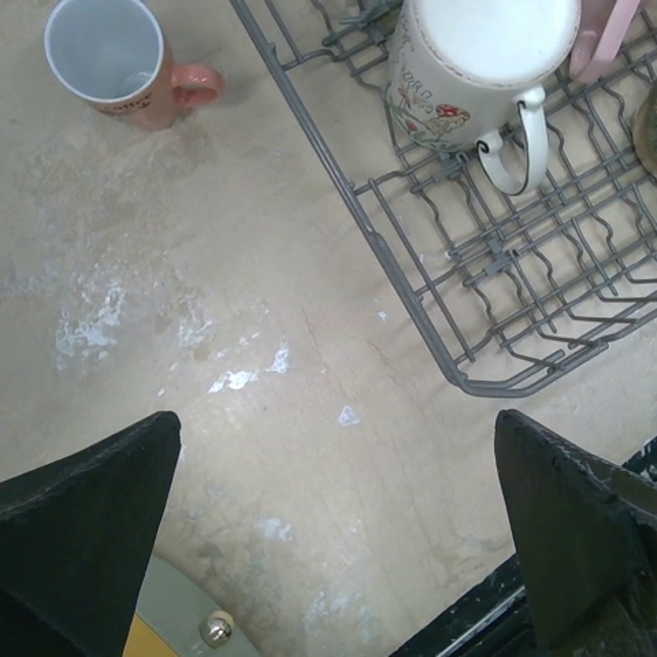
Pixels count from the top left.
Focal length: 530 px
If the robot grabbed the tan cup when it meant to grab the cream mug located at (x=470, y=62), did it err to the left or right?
left

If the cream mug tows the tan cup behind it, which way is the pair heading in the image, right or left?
right

